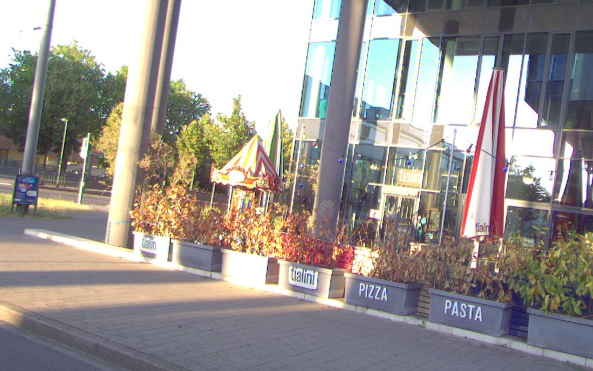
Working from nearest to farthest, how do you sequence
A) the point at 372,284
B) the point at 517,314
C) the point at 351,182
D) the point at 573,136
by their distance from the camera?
1. the point at 517,314
2. the point at 372,284
3. the point at 573,136
4. the point at 351,182

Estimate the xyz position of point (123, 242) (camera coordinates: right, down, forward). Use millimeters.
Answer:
(-3647, 1193, 12152)

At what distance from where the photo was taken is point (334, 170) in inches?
467

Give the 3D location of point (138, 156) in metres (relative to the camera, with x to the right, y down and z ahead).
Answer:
(-3.34, -0.58, 12.24)

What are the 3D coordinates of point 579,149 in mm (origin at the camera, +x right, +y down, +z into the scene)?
(7650, -959, 13541)

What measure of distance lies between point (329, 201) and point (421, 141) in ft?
19.2

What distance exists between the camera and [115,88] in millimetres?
74659

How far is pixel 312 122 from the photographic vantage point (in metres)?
19.3

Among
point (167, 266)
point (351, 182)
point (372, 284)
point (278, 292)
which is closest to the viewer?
point (372, 284)

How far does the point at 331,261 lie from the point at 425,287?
4.91 ft

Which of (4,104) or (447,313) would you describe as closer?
(447,313)

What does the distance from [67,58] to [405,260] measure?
7332 centimetres

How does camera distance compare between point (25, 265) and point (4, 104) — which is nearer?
point (25, 265)

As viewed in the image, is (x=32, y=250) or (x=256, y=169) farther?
(x=256, y=169)

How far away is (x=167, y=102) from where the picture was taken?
14.6 meters

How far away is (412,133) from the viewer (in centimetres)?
1676

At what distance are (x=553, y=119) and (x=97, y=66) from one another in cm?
7024

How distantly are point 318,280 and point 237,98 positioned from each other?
25.9 m

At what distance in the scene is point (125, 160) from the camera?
1216 centimetres

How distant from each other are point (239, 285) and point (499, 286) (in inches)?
163

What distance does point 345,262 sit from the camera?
26.8 ft

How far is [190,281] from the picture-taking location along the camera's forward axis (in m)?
8.71

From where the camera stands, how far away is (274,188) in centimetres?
1184
